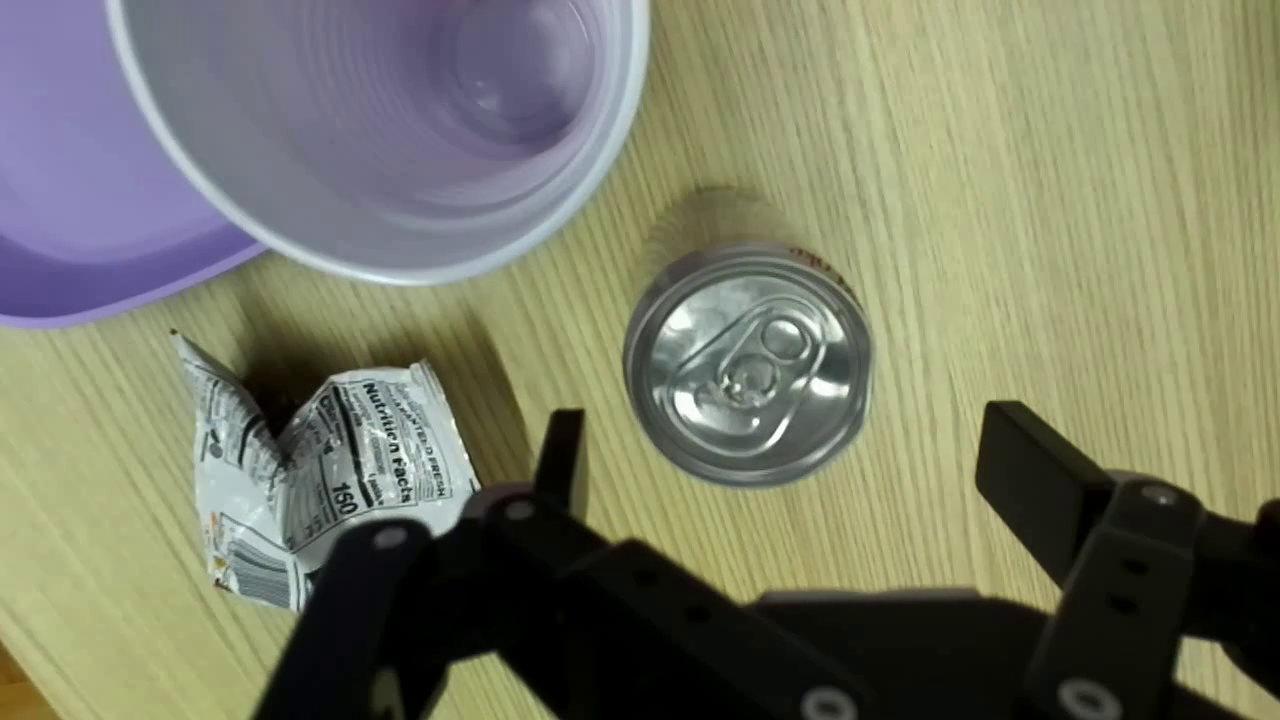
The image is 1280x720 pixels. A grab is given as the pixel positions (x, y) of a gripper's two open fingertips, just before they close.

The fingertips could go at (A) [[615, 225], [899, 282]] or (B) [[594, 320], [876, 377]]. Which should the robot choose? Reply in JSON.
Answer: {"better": "B", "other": "blocked"}

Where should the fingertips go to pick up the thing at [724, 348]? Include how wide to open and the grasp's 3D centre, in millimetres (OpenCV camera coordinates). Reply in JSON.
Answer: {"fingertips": [[597, 382], [886, 289]], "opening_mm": 77, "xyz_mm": [23, -4, 185]}

